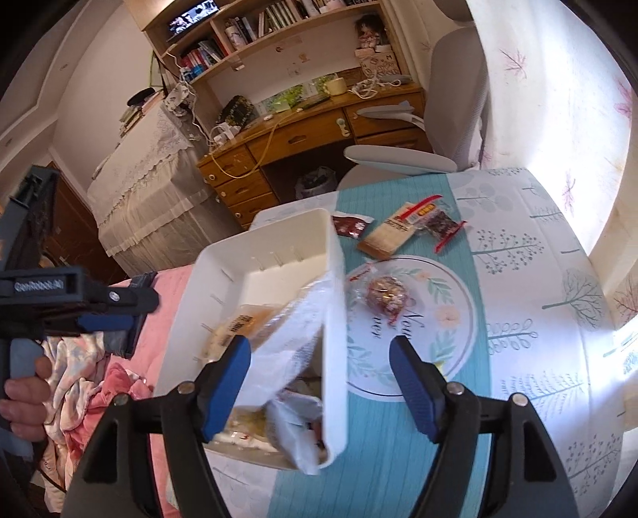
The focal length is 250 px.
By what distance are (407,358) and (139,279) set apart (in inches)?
45.11

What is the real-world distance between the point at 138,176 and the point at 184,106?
57.4 centimetres

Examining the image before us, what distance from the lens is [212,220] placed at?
1.387 meters

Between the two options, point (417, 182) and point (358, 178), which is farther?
point (358, 178)

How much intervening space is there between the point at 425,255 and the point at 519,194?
24.9 cm

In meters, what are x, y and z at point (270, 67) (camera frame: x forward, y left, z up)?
(1.082, 0.308, 1.286)

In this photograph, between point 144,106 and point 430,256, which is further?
point 144,106

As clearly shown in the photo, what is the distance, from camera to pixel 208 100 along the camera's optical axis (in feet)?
3.786

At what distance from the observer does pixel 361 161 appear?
1.464 ft

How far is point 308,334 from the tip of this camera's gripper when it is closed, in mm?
77

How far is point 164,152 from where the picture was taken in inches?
43.49

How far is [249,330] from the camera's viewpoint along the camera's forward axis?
0.904 feet

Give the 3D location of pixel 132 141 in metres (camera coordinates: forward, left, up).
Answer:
(1.088, 1.259, 0.898)

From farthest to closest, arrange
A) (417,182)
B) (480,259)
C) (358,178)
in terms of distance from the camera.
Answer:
1. (358,178)
2. (417,182)
3. (480,259)

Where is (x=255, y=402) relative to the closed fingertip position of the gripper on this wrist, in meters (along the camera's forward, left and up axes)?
(0.036, 0.051, -0.062)

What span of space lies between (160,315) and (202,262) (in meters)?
0.521

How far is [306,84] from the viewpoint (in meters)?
1.173

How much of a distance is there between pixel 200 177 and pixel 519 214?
59.34 inches

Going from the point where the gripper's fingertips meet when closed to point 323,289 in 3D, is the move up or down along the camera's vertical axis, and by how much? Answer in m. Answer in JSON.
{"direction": "up", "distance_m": 0.023}

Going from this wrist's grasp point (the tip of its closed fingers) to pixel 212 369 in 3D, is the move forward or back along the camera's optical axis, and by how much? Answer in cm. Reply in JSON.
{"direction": "back", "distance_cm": 4.1}

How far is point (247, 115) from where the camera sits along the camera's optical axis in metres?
1.288

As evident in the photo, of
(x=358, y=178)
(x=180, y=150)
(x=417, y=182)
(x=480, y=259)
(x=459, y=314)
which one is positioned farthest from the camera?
(x=180, y=150)

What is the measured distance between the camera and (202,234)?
1.406 meters

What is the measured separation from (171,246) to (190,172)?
596mm

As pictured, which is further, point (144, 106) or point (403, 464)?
point (144, 106)

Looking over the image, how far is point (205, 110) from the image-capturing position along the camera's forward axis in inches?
44.60

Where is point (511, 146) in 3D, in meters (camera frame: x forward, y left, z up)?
(0.319, -0.379, 0.255)
